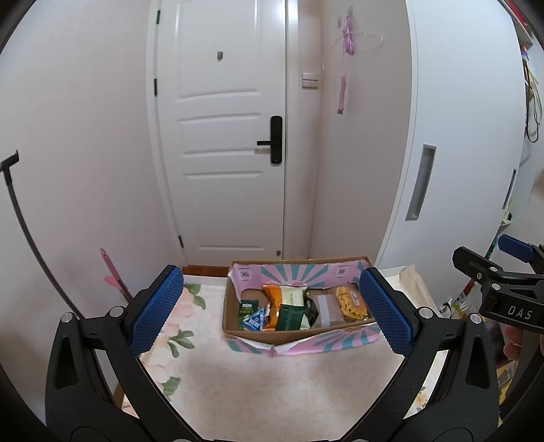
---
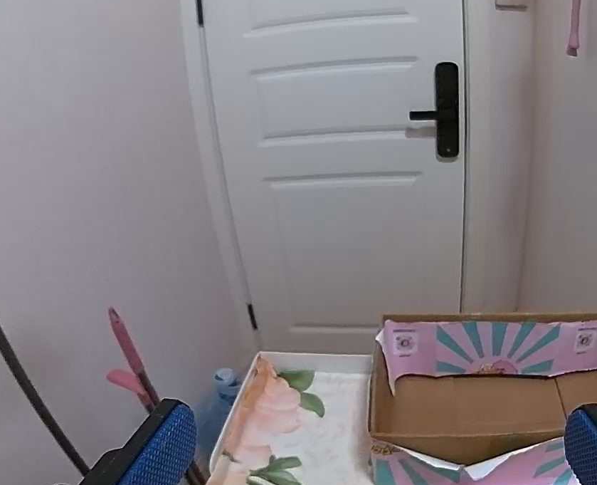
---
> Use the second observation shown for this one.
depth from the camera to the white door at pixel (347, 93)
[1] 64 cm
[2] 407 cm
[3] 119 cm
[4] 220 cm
3
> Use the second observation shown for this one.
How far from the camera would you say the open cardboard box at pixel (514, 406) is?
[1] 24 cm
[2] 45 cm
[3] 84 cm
2
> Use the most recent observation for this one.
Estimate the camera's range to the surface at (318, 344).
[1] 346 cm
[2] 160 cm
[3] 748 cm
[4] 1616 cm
2
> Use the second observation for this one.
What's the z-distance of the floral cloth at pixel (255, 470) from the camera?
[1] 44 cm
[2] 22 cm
1
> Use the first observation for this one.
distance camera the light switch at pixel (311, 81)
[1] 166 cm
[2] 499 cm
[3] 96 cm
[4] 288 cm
3
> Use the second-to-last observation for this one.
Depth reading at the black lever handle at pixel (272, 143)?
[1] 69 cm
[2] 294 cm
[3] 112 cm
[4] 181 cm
3
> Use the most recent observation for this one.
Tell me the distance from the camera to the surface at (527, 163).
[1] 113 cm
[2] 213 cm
1
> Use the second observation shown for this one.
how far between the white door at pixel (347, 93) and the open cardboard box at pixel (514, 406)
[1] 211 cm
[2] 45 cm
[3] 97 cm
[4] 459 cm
3
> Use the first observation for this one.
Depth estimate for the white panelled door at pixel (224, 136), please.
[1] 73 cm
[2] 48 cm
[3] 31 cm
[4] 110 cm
4
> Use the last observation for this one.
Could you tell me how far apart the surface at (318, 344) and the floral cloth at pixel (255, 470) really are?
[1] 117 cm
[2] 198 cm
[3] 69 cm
1
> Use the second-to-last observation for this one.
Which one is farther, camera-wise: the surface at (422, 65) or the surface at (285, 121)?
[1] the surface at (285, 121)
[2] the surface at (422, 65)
1
